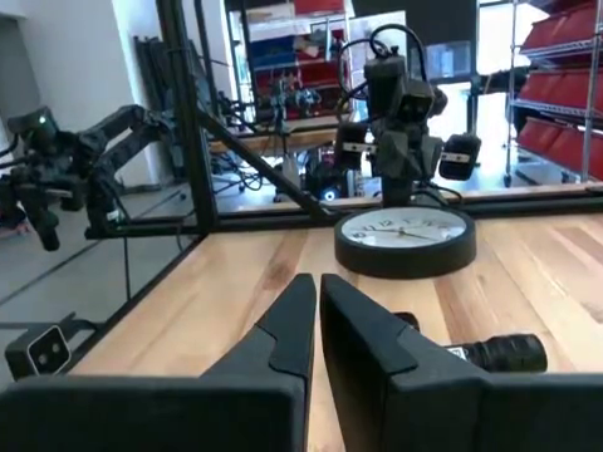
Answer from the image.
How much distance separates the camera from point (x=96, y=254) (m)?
Somewhere near 2.78 m.
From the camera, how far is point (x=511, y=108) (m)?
It's about 2.70 m away.
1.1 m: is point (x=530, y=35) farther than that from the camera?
Yes
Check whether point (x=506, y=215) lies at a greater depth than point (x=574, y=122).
No
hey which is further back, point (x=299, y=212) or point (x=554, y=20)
Probably point (x=554, y=20).
